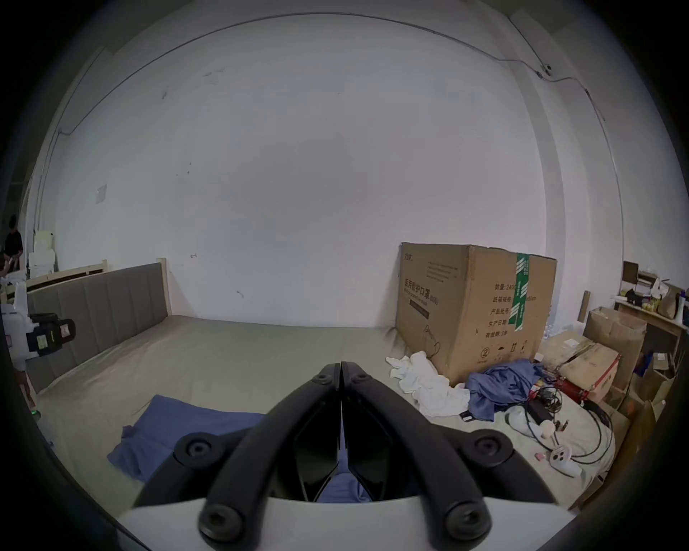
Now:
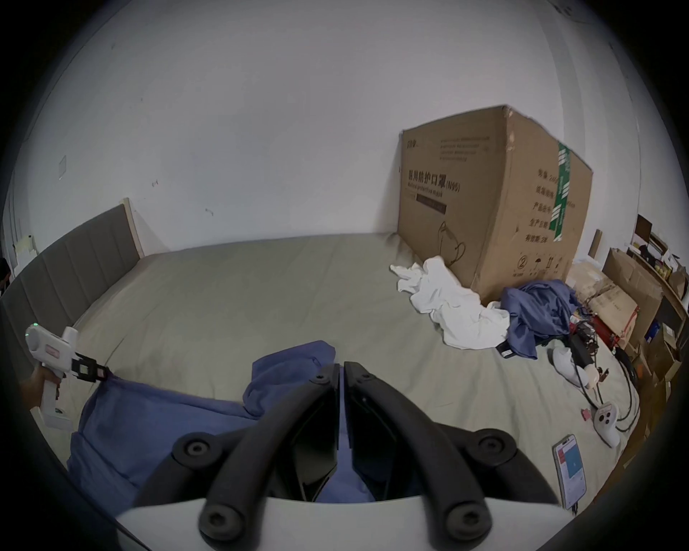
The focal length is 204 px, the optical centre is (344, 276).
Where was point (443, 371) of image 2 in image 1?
hidden
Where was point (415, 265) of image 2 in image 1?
[404, 357]
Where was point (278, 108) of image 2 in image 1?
[305, 219]
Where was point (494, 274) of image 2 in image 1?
[461, 364]
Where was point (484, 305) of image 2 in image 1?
[452, 386]
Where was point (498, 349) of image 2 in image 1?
[461, 415]
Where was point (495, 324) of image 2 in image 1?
[458, 399]
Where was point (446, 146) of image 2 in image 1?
[431, 267]
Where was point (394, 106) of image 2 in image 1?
[396, 222]
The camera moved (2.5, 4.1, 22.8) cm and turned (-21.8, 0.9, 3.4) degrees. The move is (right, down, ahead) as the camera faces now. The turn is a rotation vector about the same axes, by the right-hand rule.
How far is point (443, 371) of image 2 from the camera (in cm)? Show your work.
Match in image 1: hidden, so can't triangulate
Depth by eye ≈ 31.2 cm
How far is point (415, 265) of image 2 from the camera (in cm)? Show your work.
Match in image 1: (404, 357)
Lens distortion: too large to triangulate
Depth by eye ≈ 61.3 cm
